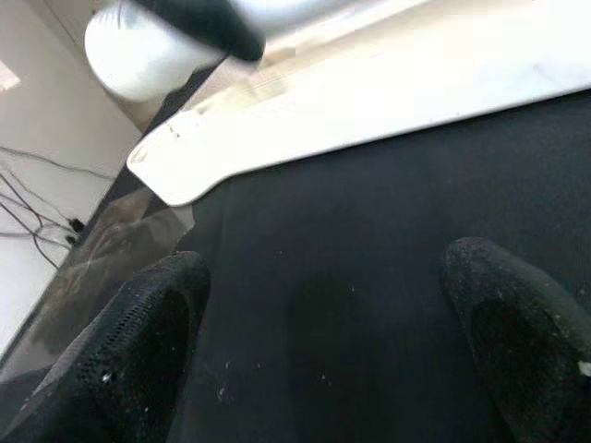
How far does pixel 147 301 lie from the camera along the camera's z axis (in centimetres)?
6.9

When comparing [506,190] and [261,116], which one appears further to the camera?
[261,116]

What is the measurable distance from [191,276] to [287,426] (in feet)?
0.184

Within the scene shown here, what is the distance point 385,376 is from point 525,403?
0.044 m

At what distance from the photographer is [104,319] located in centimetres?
6.4

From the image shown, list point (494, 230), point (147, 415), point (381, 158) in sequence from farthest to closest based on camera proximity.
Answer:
point (381, 158), point (494, 230), point (147, 415)

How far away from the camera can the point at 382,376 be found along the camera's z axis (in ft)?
0.353

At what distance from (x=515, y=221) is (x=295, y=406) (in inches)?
3.71

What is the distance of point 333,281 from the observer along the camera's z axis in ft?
0.472

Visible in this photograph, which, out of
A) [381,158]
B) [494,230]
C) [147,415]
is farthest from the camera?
[381,158]

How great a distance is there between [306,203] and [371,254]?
56 millimetres

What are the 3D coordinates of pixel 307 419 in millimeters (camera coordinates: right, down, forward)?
(3, 60, 110)

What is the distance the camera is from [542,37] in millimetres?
132

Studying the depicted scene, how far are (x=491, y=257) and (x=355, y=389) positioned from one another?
56 mm

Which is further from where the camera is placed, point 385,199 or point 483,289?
point 385,199

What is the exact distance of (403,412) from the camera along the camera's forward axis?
9.6 cm

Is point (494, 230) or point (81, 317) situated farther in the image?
point (81, 317)

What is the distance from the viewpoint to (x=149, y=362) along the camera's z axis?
0.221 feet

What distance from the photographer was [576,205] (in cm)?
12.0

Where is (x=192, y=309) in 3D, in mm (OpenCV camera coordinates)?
(-23, 21, 84)

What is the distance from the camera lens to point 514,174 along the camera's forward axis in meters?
0.138

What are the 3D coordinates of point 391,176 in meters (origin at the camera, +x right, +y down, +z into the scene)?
(0.044, -0.019, 0.170)

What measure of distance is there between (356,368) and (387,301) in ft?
0.080
